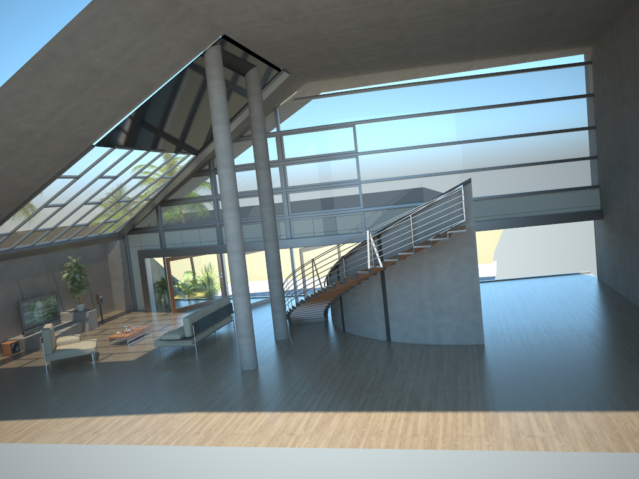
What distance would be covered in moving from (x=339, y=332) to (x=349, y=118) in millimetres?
6881

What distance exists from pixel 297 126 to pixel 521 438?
12421mm

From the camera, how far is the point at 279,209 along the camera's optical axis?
18145 mm

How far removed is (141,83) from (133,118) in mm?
1330

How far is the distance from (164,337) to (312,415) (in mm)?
5929

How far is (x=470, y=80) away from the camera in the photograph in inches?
666

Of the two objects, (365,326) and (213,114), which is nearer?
(213,114)

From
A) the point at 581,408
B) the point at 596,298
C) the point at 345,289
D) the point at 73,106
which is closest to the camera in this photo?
the point at 581,408

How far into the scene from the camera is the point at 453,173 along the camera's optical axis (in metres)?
17.1

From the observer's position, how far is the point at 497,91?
16.9 meters

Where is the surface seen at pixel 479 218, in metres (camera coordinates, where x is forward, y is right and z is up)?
(17.23, 4.98, 0.65)

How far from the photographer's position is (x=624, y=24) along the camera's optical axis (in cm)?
1321

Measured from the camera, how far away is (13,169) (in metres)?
11.3

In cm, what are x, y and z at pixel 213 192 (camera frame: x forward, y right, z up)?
(1872, -360, 159)

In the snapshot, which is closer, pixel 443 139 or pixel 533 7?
pixel 533 7

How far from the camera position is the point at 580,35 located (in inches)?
586

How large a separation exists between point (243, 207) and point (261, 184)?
4658mm

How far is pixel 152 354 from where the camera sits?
46.5 feet

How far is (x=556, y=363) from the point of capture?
410 inches

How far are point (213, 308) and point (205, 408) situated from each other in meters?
5.31

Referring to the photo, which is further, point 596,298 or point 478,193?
point 478,193

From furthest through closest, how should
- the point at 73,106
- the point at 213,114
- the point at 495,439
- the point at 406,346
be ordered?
1. the point at 406,346
2. the point at 213,114
3. the point at 73,106
4. the point at 495,439

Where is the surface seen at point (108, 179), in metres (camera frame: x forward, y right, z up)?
(14.70, -5.60, 1.60)
